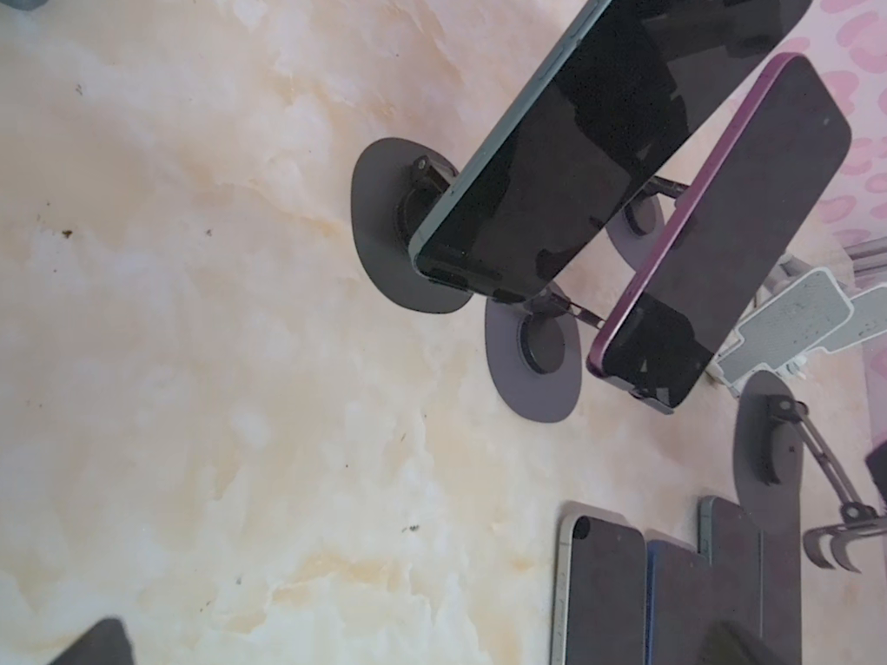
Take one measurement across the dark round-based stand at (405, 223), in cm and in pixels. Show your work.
True size ≈ 8.1 cm
Opposite edges: (394, 138), (418, 310)
Size in the image = √((418 − 394)² + (310 − 138)²) = 174 px
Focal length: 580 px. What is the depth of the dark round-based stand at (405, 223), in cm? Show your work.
Depth = focal length × true size / size in the image = 580 × 8.1 / 174 = 27.0 cm
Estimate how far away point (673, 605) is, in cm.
35.4
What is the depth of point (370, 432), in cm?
24.9
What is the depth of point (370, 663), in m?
0.23
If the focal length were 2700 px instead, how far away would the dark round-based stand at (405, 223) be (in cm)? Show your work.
Depth = focal length × true size / size in the image = 2700 × 8.1 / 174 = 125.7 cm
